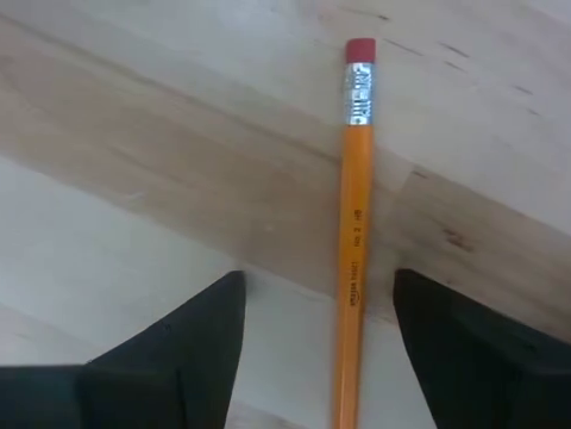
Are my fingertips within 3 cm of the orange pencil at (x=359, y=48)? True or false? False
